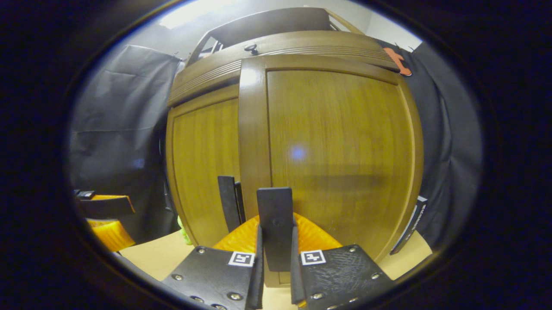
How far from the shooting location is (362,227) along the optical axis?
138 mm

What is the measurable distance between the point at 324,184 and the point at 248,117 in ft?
0.38

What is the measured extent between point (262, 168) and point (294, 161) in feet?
0.11

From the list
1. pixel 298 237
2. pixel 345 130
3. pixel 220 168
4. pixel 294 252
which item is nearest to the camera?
pixel 294 252

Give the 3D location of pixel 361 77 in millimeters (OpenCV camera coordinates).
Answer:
(114, -124, 128)

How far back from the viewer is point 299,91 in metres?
0.14

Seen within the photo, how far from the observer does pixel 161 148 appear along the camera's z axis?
50.0 cm

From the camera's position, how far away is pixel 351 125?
13.4cm

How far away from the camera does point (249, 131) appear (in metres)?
0.14

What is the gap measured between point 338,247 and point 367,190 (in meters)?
0.10

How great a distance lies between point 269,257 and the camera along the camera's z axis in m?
0.10

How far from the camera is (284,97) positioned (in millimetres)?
140

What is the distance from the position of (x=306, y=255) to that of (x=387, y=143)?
16.4 centimetres

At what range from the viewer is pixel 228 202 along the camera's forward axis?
151 mm

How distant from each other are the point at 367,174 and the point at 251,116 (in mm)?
151

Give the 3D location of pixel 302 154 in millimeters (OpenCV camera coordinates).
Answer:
(27, -5, 139)

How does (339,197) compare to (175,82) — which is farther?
(175,82)

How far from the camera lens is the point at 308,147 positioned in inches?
5.45

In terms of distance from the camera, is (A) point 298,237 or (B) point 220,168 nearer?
(A) point 298,237

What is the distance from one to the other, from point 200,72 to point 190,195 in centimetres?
31.8

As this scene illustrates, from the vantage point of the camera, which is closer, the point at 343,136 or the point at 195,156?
the point at 343,136

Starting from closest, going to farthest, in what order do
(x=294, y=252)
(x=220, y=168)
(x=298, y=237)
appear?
(x=294, y=252)
(x=298, y=237)
(x=220, y=168)

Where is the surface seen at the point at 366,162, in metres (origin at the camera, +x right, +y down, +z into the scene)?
(0.104, 0.005, 0.135)
